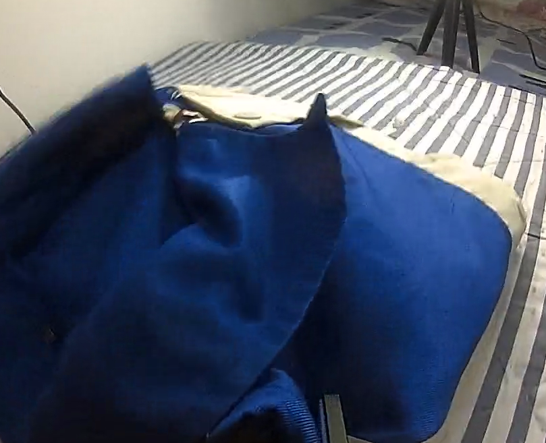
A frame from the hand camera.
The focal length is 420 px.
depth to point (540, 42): 79.3 cm
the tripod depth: 50.4 cm
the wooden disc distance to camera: Not in this picture
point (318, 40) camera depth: 70.7 cm
